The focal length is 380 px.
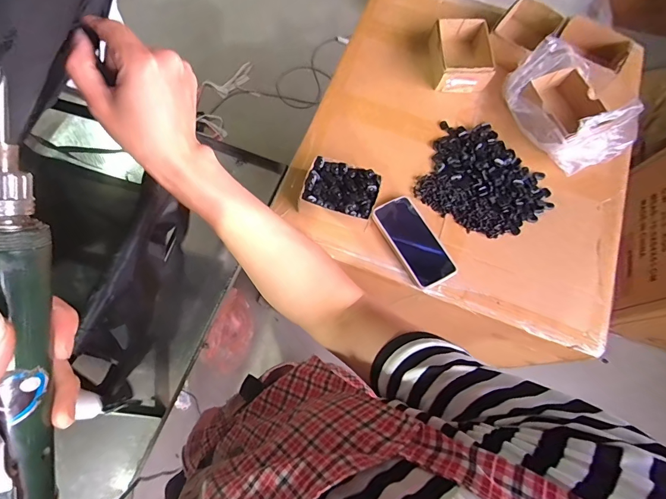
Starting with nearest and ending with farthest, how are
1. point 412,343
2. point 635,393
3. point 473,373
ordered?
1. point 473,373
2. point 412,343
3. point 635,393

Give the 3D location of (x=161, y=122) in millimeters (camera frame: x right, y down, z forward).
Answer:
(-130, -96, 272)

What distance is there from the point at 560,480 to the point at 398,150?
24.27 inches

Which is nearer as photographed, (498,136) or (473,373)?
(473,373)

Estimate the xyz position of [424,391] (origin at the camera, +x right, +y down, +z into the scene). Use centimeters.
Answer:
(6.5, 10.4, 28.5)

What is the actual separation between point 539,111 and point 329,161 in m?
0.417

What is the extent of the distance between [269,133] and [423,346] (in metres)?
1.676

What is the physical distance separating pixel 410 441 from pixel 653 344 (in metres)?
1.900

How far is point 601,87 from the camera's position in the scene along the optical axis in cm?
82.1

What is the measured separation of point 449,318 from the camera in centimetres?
70.7

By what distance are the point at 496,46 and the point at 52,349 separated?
900 millimetres

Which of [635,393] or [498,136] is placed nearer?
[498,136]

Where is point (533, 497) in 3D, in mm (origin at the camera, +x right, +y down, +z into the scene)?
(100, 125, 203)

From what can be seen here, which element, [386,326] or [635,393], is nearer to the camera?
[386,326]

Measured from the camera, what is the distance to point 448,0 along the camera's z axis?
886 mm

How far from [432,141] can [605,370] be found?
153.8cm

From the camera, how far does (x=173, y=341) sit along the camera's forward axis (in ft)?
2.274

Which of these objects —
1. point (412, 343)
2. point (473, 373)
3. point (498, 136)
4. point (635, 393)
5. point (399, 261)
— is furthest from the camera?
point (635, 393)

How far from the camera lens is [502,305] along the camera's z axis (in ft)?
2.197

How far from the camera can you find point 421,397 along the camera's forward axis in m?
0.285

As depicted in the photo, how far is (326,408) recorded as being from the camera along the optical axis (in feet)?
1.005

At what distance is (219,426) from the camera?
0.460 metres

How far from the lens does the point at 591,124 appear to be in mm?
720
